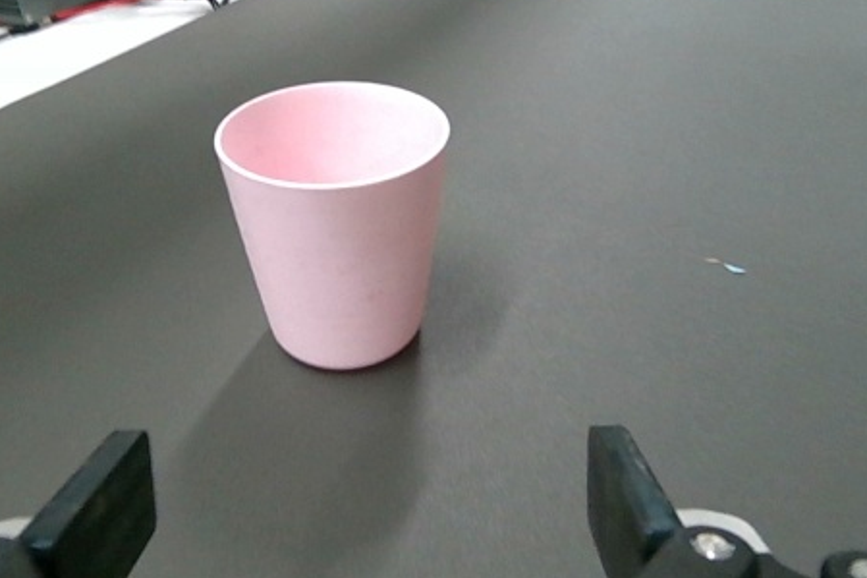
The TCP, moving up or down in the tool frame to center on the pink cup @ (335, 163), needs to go 6 centimetres up.
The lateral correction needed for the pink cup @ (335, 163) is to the left.
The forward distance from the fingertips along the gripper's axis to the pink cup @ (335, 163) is 12 centimetres.
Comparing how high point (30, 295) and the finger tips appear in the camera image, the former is higher.
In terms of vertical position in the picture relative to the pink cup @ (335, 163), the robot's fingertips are further down.
